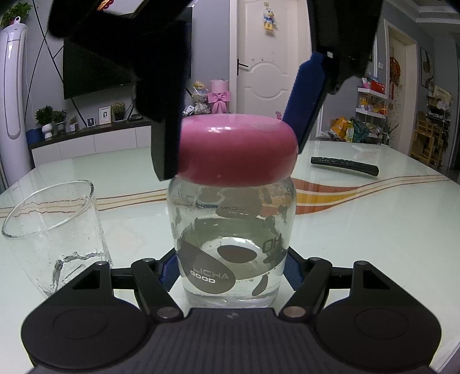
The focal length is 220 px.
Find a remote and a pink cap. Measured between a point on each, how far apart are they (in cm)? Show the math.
Remote: pixel (369, 169), depth ≈ 40.3 cm
Pink cap: pixel (224, 150), depth ≈ 7.7 cm
Gap across the image ≈ 31.0 cm
Depth gap = 40.3 - 7.7 = 32.6 cm
Total distance = √(gap across the image² + depth gap²) = √(31.0² + 32.6²) = 45.0 cm
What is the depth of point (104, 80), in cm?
144.6
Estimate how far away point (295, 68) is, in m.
2.049
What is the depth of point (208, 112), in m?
1.748
